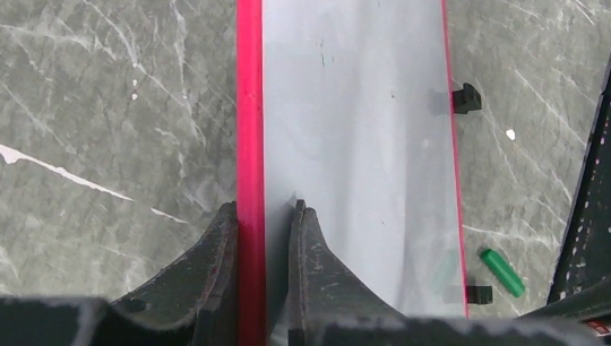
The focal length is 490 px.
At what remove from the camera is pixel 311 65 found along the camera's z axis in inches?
6.57

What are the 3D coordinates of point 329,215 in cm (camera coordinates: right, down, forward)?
(0.8, 1.5, 17.1)

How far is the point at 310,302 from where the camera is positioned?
81 mm

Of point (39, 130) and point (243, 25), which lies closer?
point (243, 25)

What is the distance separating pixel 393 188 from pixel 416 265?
0.181 ft

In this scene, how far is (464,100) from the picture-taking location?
37.9 centimetres

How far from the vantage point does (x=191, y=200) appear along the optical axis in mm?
347

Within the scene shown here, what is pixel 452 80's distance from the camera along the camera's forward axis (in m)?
0.408

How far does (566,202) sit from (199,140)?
0.309m

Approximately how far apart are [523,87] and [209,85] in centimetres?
26.8

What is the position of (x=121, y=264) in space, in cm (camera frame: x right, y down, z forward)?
(-12.5, 6.2, 33.0)

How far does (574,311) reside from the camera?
0.170 metres

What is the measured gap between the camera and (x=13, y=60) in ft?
1.087

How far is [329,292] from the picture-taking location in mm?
85

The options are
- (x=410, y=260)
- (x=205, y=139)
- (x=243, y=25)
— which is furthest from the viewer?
(x=205, y=139)

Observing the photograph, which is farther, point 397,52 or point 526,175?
point 526,175

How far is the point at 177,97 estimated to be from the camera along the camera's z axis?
1.163ft

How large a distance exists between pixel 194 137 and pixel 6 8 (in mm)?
160

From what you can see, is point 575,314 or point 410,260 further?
point 410,260

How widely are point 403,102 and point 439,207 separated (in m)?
0.092

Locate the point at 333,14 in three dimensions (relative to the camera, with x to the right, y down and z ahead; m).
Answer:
(0.011, -0.062, 0.191)

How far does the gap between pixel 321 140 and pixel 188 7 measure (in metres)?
0.247

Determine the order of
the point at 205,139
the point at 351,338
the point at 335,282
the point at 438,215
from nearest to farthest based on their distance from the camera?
the point at 351,338 → the point at 335,282 → the point at 438,215 → the point at 205,139
